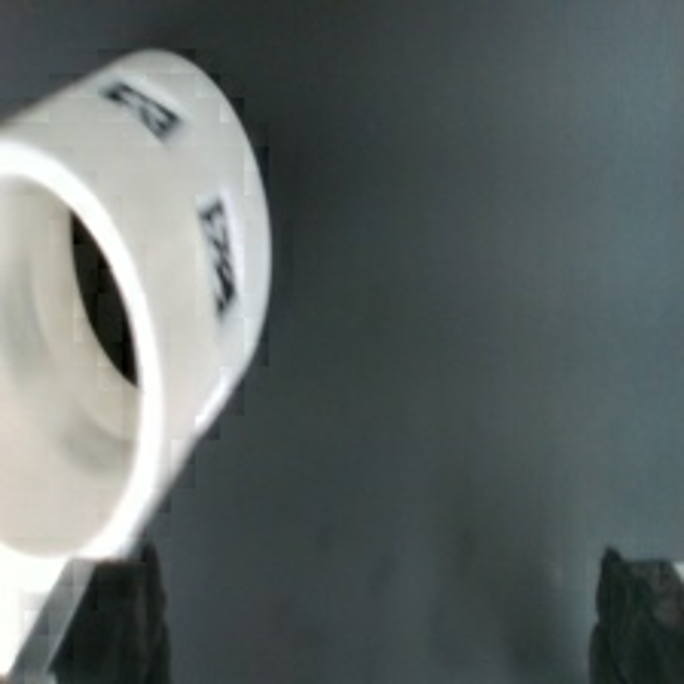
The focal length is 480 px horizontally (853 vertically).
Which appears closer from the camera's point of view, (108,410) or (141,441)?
(141,441)

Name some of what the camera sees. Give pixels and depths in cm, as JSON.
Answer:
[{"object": "shade", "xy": [138, 306], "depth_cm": 11.9}]

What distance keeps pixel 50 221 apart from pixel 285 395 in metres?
0.101

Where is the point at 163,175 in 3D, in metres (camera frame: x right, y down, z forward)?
(-0.054, -0.026, 0.141)

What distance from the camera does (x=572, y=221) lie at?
8.39 inches

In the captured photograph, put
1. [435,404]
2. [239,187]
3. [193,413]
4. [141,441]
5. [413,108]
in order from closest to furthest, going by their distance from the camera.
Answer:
[141,441] < [193,413] < [239,187] < [413,108] < [435,404]

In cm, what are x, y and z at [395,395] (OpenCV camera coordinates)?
(2.3, 1.5, 22.3)

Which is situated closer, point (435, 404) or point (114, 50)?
point (114, 50)

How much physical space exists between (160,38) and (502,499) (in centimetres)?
19.1

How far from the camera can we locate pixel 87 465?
0.538 ft

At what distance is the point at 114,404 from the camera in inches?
7.77

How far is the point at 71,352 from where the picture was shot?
0.191m

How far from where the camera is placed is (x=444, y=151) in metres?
0.207

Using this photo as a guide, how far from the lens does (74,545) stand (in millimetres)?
132

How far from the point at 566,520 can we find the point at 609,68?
0.118 meters

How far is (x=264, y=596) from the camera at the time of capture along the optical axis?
0.774 ft

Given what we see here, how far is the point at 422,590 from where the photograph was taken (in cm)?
23.8

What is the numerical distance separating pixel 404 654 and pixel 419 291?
4.15 inches
